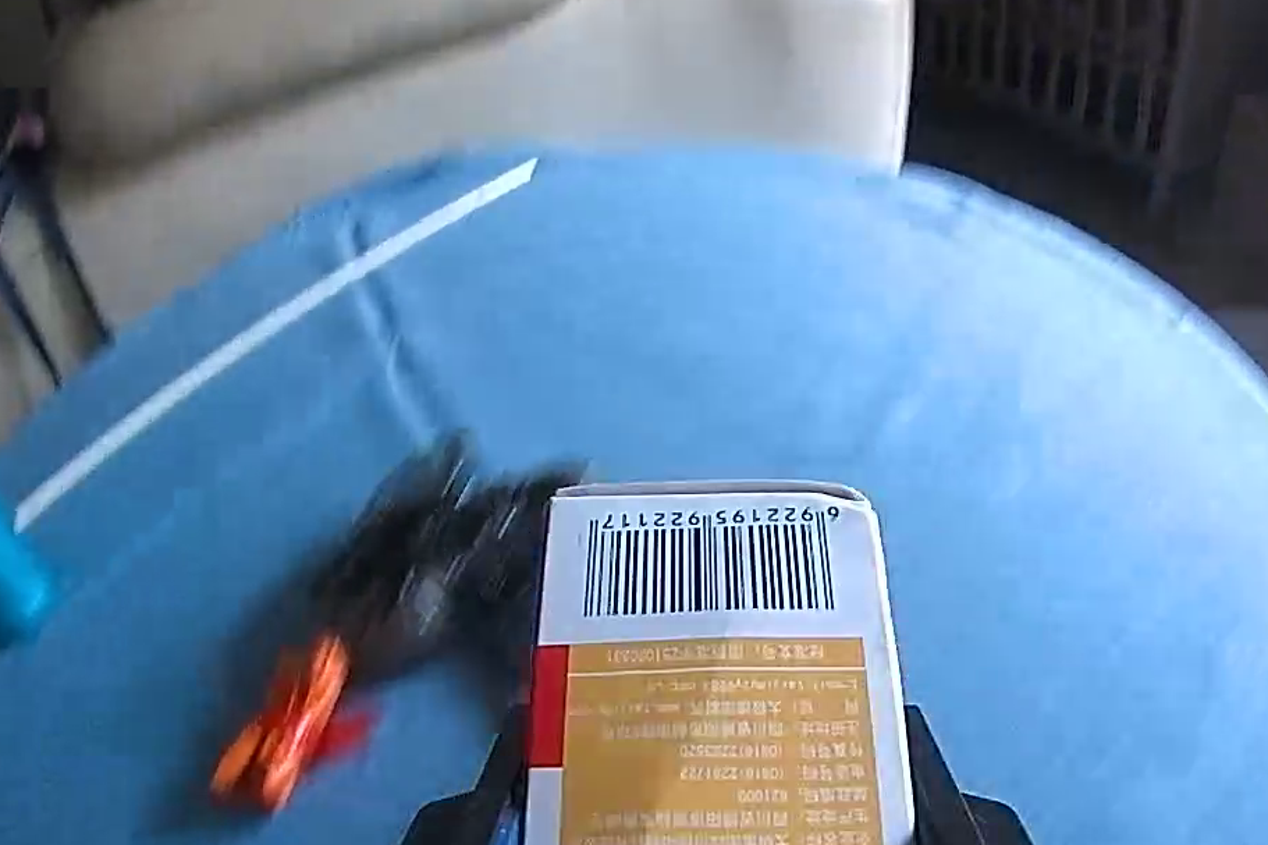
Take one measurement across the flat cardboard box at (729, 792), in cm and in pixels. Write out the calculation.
Actual size ≈ 4.6 cm
Edge pixels: (525, 804), (912, 782)
Apparent size = sqrt((912 - 525)^2 + (804 - 782)^2) = 388 px
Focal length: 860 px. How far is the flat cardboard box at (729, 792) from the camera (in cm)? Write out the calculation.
Depth = focal length * actual size / apparent size = 860 * 4.6 / 388 = 10.2 cm
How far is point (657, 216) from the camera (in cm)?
61.5
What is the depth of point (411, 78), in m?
0.671
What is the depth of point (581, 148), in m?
0.742
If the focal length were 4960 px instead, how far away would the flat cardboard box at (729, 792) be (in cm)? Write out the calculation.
Depth = focal length * actual size / apparent size = 4960 * 4.6 / 388 = 58.8 cm
